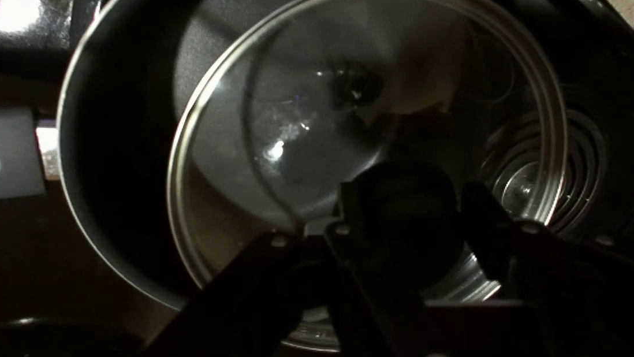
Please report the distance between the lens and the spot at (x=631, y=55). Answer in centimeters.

I'd estimate 32.8 centimeters.

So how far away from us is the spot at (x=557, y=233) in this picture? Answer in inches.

Looks like 15.2 inches.

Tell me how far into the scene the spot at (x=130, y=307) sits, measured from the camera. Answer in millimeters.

Close to 328 millimeters.

